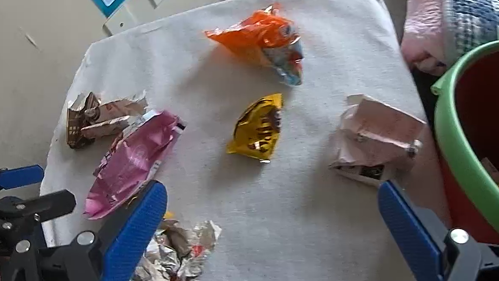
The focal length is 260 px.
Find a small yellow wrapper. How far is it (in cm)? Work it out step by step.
Pixel: (257, 126)
Edge pixels: (239, 118), (279, 134)
Size in the image = √((279 − 239)² + (134 − 118)²) = 43 px
True size ≈ 4.2 cm
Distance from the camera = focal length × true size ÷ size in the image = 260 × 4.2 ÷ 43 = 25.4 cm
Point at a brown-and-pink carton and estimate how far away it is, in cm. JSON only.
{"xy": [100, 118], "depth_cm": 29.3}
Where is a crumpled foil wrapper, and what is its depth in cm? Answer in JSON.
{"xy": [173, 258], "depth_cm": 19.2}
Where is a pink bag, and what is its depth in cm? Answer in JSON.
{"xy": [135, 159], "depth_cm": 23.1}
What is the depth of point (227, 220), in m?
0.228
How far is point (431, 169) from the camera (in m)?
0.212
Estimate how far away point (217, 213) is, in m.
0.233
